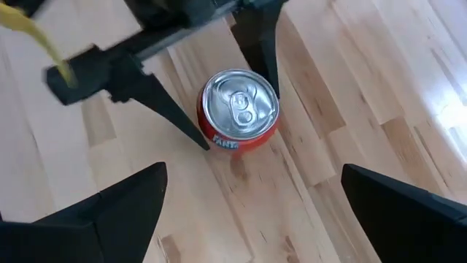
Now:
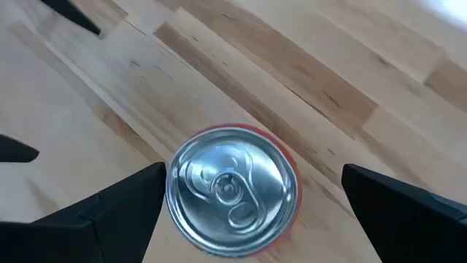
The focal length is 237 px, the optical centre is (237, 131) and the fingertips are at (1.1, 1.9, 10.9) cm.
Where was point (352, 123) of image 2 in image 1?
[324, 128]
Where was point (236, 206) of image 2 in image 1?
[242, 111]
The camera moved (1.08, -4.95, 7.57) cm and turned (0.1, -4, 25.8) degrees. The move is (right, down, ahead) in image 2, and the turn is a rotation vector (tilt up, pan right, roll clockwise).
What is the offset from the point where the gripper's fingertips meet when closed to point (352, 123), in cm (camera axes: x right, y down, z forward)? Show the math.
Same point in image 1: (324, 128)
Lens distortion: small
Corrected for the turn = (324, 128) rotated by (-0.1, 4, -25.8) degrees = (332, 86)
Parallax in y = 86 - 123 = -37 px
Pixels from centre = 86 - 131 = -45 px
Depth = (focal length × move down - pixels from centre × move ahead) / parallax = (237 × (-4.95) - (-45) × 7.57) / (-37) = (-1173.15 - (-340.65)) / (-37) = -832.5 / (-37) = 22.5 cm
Right of the camera = (x - centre x) × depth / focal length = (352 - 237) × 22.5 / 237 = 10.9 cm
Down from the camera = (y - centre y) × depth / focal length = (123 - 131) × 22.5 / 237 = -0.8 cm
Offset = (right, down, depth) - fingertips = (10.9, -0.8, 22.5) - (1.1, 1.9, 10.9) = (9.8, -2.7, 11.6) cm
Between the fingers? no
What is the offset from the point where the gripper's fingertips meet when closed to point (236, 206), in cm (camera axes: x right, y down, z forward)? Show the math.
Same point in image 1: (242, 111)
Lens distortion: small
Corrected for the turn = (242, 111) rotated by (-0.1, 4, -25.8) degrees = (249, 108)
Parallax in y = 108 - 206 = -98 px
Pixels from centre = 108 - 131 = -23 px
Depth = (focal length × move down - pixels from centre × move ahead) / parallax = (237 × (-4.95) - (-23) × 7.57) / (-98) = (-1173.15 - (-174.11)) / (-98) = -999.04 / (-98) = 10.2 cm
Right of the camera = (x - centre x) × depth / focal length = (236 - 237) × 10.2 / 237 = 0.0 cm
Down from the camera = (y - centre y) × depth / focal length = (206 - 131) × 10.2 / 237 = 3.2 cm
Offset = (right, down, depth) - fingertips = (0.0, 3.2, 10.2) - (1.1, 1.9, 10.9) = (-1.1, 1.3, -0.7) cm
Between the fingers? maybe
